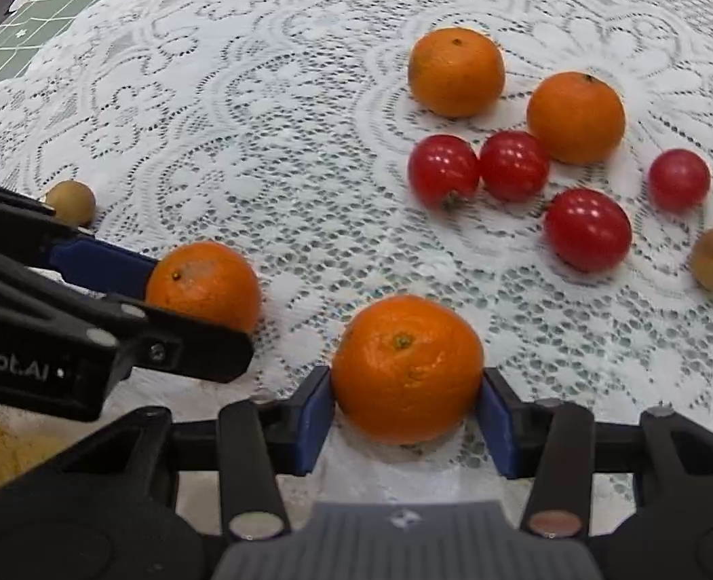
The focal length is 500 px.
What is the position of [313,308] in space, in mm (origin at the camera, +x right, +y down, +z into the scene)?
(-17, 7, 197)

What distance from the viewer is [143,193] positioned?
0.24 metres

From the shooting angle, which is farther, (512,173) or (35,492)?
(512,173)

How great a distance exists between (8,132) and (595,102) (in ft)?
1.26

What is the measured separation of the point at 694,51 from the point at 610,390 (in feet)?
0.81

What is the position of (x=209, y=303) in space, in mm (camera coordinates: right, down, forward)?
(-49, 5, 166)

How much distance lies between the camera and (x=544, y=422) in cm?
9.8

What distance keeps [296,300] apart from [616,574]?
0.17 m

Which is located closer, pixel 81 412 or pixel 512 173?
pixel 81 412

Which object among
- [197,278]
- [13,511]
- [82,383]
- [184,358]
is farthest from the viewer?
[197,278]

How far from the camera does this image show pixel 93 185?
253mm

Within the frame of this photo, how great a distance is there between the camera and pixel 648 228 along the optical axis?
7.55 inches

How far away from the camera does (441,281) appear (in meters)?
0.19

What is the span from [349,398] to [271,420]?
0.107ft

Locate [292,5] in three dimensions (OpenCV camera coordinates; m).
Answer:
(-0.049, -0.198, 0.317)

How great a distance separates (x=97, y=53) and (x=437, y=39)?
0.28 m

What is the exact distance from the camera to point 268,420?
104 millimetres

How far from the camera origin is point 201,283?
0.549 ft

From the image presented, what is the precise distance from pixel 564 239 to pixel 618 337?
4.3 centimetres

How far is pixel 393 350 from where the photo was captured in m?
0.13

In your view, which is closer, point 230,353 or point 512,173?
point 230,353

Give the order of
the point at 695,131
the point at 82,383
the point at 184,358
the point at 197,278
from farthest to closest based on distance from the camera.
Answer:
1. the point at 695,131
2. the point at 197,278
3. the point at 184,358
4. the point at 82,383

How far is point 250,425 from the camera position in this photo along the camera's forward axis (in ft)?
0.29
